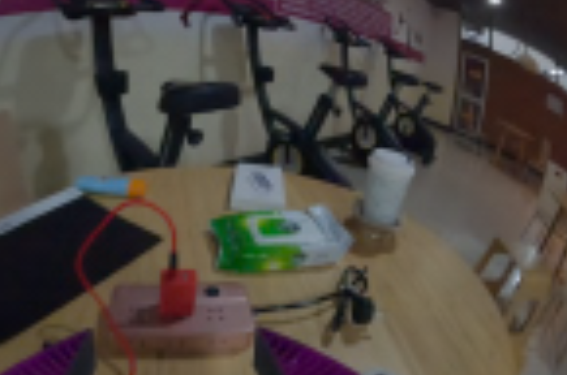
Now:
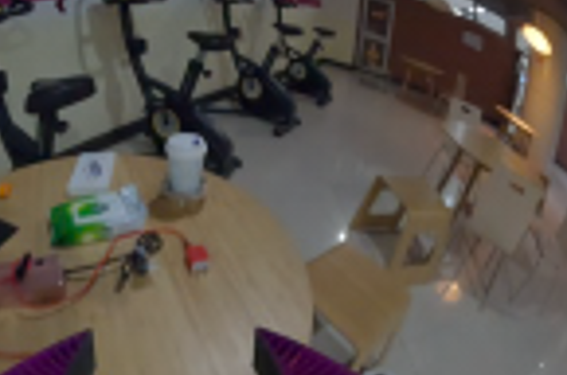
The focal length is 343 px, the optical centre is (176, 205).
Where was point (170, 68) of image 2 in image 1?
[289, 105]
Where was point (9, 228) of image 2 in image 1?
[149, 237]
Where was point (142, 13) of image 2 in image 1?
[266, 42]
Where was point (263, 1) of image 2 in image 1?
[377, 48]
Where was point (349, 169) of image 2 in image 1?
[456, 233]
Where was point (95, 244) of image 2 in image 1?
[281, 275]
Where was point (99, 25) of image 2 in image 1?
[222, 48]
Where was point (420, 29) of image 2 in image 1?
[511, 91]
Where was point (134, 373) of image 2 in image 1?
out of view
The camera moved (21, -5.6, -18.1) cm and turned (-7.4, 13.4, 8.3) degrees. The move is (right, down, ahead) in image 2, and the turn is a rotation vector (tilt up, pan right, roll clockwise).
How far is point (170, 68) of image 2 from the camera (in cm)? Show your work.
In image 1: (289, 105)
Lens distortion: too large to triangulate
Estimated depth ≈ 309.4 cm
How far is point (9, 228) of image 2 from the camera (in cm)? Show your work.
In image 1: (149, 237)
Lens distortion: too large to triangulate
Estimated depth ≈ 71.0 cm
